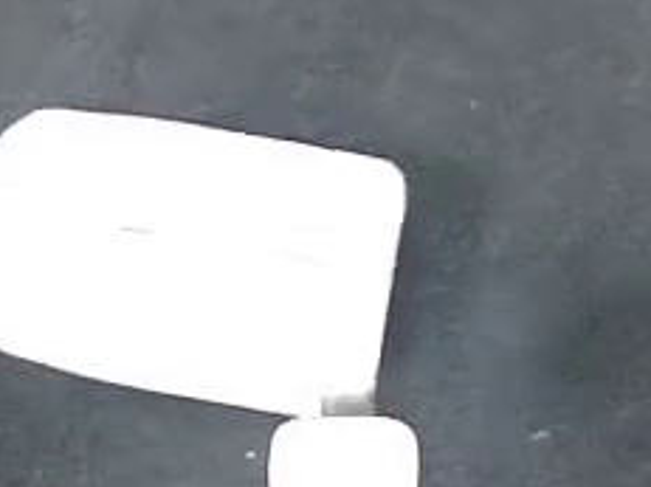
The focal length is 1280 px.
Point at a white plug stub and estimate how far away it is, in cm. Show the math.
Pixel: (164, 257)
Edge pixels: (138, 386), (184, 125)
Span in the image = √((184 - 138)² + (386 - 125)²) = 265 px
True span ≈ 3.2 cm
Distance from the camera = focal length · true span / span in the image = 1280 · 3.2 / 265 = 15.5 cm
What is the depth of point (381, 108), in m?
0.160
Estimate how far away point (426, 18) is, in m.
0.155
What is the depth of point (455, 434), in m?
0.182
